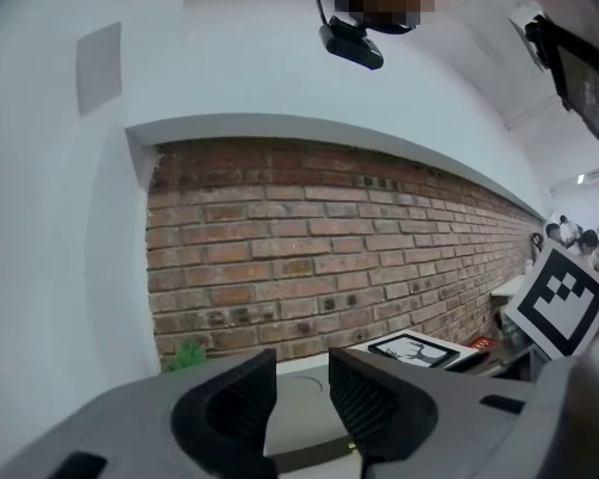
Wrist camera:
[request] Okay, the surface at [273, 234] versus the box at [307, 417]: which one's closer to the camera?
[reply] The box at [307, 417].
